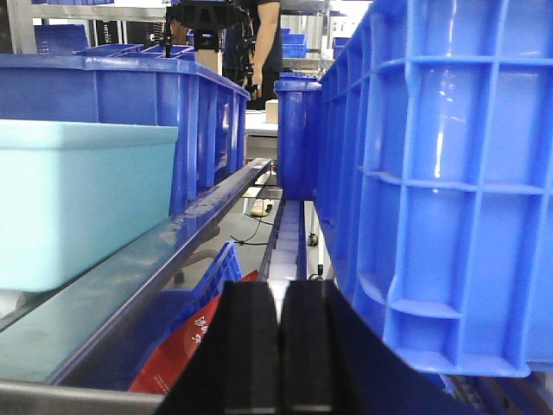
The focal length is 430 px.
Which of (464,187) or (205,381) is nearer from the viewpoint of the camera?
(205,381)

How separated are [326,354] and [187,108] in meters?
0.44

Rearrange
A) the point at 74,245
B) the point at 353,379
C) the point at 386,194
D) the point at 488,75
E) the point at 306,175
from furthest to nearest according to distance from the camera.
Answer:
the point at 306,175 > the point at 74,245 > the point at 386,194 > the point at 488,75 > the point at 353,379

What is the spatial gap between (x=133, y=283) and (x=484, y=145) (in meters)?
0.22

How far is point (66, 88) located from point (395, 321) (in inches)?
16.44

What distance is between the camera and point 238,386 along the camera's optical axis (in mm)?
74

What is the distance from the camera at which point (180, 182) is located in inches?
19.05

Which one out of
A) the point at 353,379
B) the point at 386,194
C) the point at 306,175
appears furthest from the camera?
the point at 306,175

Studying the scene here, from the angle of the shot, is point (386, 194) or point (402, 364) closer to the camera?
point (402, 364)

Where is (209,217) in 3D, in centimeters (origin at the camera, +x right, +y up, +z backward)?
(-7.5, -2.5, -47.4)

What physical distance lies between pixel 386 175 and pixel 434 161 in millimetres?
24

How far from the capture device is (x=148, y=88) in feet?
1.52

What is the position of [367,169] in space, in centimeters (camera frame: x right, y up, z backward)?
(4.7, 1.3, -22.5)

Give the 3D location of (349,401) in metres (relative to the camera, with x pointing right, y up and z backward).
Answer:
(0.011, -0.033, -0.069)

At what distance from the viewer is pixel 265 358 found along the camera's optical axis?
0.267 ft

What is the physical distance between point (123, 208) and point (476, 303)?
0.894 ft

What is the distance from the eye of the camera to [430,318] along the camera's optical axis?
0.651ft

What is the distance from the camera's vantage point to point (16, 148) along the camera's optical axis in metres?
0.23

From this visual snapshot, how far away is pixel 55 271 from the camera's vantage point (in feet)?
0.86

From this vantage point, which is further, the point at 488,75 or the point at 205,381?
the point at 488,75

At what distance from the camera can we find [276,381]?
0.248 feet

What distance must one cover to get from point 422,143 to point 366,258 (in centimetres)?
7.5

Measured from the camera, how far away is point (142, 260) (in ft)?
1.05
